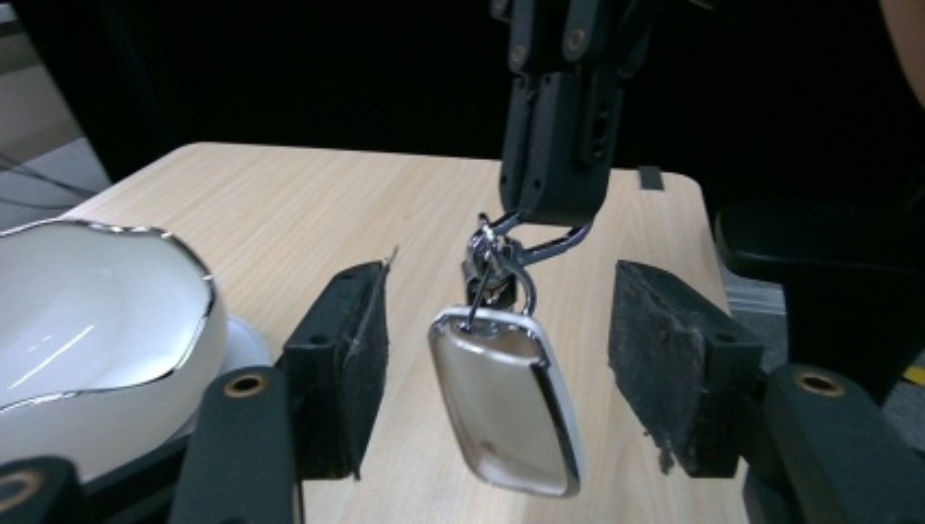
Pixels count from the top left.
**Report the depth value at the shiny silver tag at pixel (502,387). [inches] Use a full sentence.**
In camera coordinates, the shiny silver tag at pixel (502,387) has a depth of 5.0 inches.

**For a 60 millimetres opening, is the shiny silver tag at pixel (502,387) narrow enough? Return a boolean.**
True

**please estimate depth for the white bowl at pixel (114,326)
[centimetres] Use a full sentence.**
The estimated depth of the white bowl at pixel (114,326) from the camera is 26.2 centimetres.

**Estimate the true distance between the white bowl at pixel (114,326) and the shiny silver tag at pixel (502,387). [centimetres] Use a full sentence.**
The vector from the white bowl at pixel (114,326) to the shiny silver tag at pixel (502,387) has a length of 24.5 centimetres.

